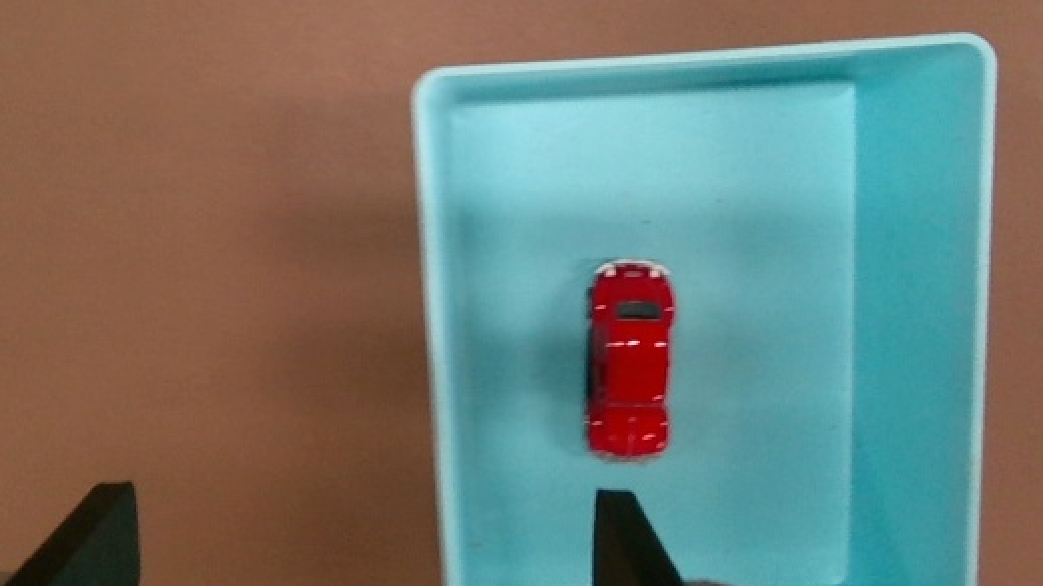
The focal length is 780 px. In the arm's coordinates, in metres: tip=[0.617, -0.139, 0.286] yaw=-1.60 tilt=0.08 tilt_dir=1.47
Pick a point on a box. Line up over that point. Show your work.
Box: pixel (434, 344)
Going straight down, the gripper lands at: (430, 313)
Offset right in the image: about 0.001 m
Offset up in the image: about -0.014 m
Image right, in the arm's axes = (cos(yaw), sin(yaw)) = (cos(-1.60), sin(-1.60)) = (-0.029, -1.000)
Image up, in the arm's axes = (-sin(yaw), cos(yaw)) = (1.000, -0.029)
Move = offset right * image right + offset up * image up = 0.001 * (-0.029, -1.000) + (-0.014) * (1.000, -0.029) = (-0.014, -0.001) m
Target = tip + move = (0.617, -0.139) + (-0.014, -0.001) = (0.603, -0.140) m
Length of the move = sqrt((-0.014)^2 + (-0.001)^2) = 0.014 m
Lined up before moving (within 0.02 m)? 0.014 < 0.02, so yes
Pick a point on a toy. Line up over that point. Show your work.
Toy: pixel (628, 358)
Going straight down, the gripper lands at: (430, 313)
Offset right in the image: about 0.099 m
Offset up in the image: about -0.037 m
Image right, in the arm's axes = (cos(yaw), sin(yaw)) = (cos(-1.60), sin(-1.60)) = (-0.029, -1.000)
Image up, in the arm's axes = (-sin(yaw), cos(yaw)) = (1.000, -0.029)
Move = offset right * image right + offset up * image up = 0.099 * (-0.029, -1.000) + (-0.037) * (1.000, -0.029) = (-0.040, -0.098) m
Target = tip + move = (0.617, -0.139) + (-0.040, -0.098) = (0.577, -0.237) m
Length of the move = sqrt((-0.040)^2 + (-0.098)^2) = 0.106 m
Lined up before moving (within 0.02 m)? 0.106 >= 0.02, so no
